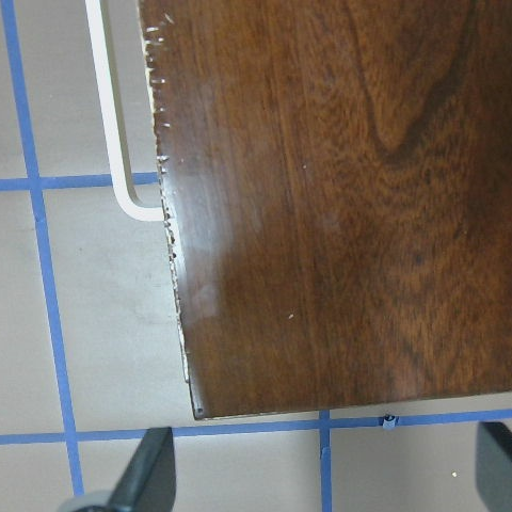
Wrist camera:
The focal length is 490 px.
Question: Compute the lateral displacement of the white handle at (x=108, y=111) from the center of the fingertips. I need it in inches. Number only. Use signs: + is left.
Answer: 4.3

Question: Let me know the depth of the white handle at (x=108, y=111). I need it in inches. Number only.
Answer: 10.5

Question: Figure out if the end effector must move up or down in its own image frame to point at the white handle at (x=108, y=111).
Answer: up

